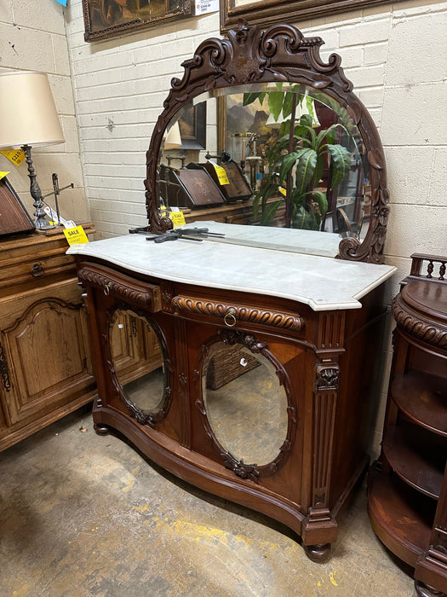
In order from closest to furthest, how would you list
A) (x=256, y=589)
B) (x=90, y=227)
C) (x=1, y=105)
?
(x=256, y=589) → (x=1, y=105) → (x=90, y=227)

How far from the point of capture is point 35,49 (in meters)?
2.16

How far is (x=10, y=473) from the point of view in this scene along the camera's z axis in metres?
1.82

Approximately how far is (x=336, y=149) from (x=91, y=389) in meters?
1.67

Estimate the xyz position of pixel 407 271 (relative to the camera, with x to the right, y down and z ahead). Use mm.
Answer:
(679, -99, 1482)

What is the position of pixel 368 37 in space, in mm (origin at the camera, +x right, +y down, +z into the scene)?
(498, -898, 1382)

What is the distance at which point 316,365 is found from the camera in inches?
45.6

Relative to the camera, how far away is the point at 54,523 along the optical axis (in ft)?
5.13

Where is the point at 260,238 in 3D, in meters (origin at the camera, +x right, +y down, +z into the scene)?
(0.15, -0.25, 1.67)

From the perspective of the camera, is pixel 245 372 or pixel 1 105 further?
pixel 1 105

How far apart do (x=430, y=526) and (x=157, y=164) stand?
1.80 meters

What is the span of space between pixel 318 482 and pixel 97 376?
3.79ft

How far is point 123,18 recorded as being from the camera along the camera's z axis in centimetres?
198

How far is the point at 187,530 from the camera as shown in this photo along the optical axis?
4.98 ft

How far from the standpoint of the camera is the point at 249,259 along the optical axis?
1.48 m

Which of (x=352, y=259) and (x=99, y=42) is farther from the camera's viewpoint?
(x=99, y=42)

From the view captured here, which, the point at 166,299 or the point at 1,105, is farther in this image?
the point at 1,105

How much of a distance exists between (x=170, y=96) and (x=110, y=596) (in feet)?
6.19

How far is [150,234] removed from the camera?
194 cm

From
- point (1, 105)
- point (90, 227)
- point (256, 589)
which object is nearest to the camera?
point (256, 589)

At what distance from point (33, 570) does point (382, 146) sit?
6.28 ft

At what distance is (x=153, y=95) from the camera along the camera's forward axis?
201 cm

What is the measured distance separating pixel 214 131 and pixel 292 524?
154cm
